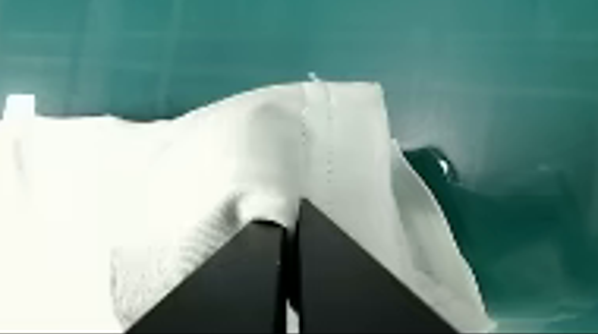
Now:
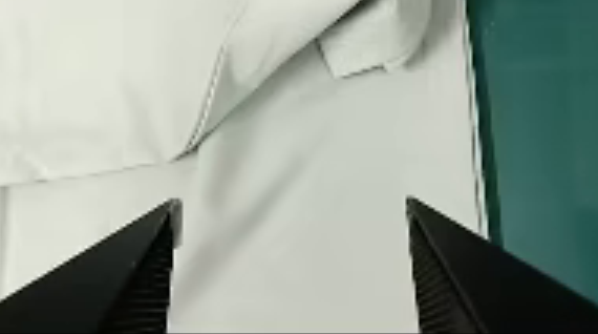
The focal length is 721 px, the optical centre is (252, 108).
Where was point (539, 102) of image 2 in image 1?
out of view
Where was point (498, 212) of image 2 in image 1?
out of view
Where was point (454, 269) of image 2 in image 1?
on the gripper
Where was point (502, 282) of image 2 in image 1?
on the gripper
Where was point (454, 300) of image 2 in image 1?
on the gripper
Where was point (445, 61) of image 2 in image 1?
out of view
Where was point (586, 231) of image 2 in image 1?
out of view
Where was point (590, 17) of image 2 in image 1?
out of view
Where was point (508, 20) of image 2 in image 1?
out of view
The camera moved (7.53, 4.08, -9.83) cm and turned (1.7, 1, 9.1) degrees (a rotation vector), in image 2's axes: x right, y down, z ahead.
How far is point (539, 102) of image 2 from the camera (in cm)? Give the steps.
Same point in image 1: out of view, so can't triangulate
Depth by eye ≈ 33.0 cm
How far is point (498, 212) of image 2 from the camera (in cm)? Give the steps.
Same point in image 1: out of view, so can't triangulate
Depth by eye ≈ 33.2 cm
